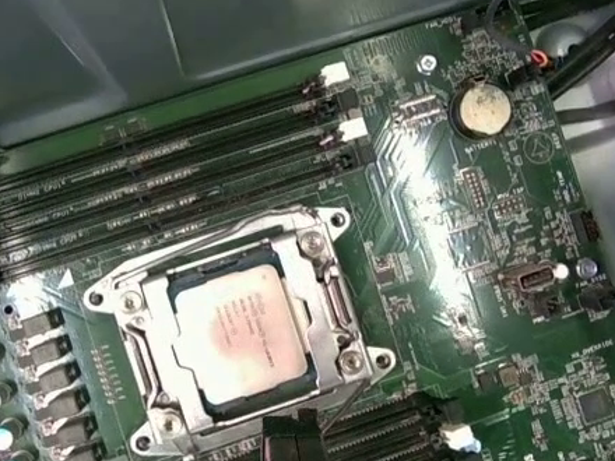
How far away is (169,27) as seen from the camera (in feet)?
0.48

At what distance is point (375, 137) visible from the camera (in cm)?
21.4

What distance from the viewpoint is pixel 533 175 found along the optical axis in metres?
0.22

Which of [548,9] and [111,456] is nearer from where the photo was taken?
[111,456]

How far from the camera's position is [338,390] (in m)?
0.21

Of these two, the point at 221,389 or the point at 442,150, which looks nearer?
the point at 221,389

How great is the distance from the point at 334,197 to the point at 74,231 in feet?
0.32

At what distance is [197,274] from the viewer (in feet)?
0.66

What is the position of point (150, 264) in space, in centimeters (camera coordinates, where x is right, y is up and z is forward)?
(-5.7, -1.2, 19.6)

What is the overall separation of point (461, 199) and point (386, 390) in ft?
0.26

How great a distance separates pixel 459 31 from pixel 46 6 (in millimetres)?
158

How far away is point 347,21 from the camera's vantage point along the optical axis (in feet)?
0.64

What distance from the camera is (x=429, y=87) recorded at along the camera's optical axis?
218mm

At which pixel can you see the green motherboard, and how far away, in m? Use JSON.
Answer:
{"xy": [487, 218], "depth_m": 0.220}

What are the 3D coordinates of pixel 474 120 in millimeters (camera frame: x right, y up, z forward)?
(63, 41, 214)

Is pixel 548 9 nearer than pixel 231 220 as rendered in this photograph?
No

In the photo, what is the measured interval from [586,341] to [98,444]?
0.623 ft

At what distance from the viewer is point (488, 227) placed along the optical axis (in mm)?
220
